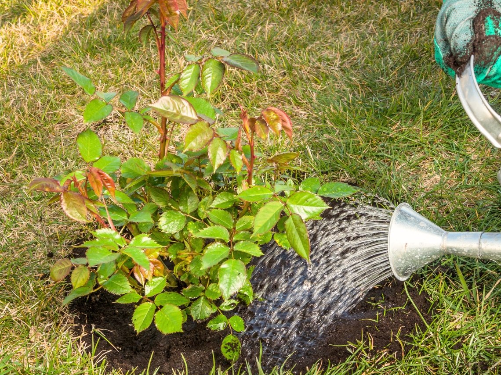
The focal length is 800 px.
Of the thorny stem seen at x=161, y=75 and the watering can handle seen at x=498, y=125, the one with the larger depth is the thorny stem.
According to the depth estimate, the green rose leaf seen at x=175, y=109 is 91 cm from the camera.
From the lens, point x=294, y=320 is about 117 cm away.
